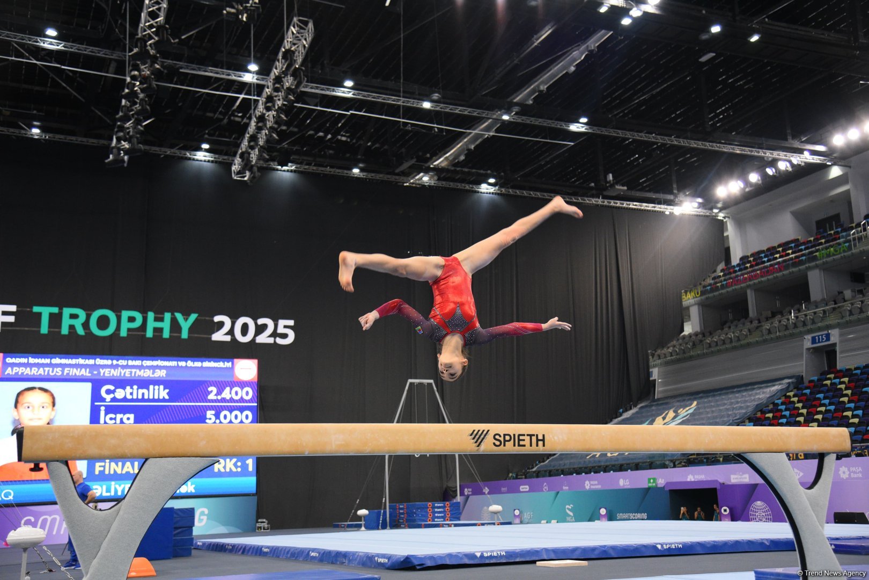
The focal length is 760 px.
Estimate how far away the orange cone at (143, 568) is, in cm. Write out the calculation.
Edges: (127, 574), (156, 574)
Physical size ≈ 19.9 cm
Size in the image = 156 − 127 = 29 px
Distance from the camera = focal length × physical size ÷ size in the image = 760 × 19.9 ÷ 29 = 521.5 cm
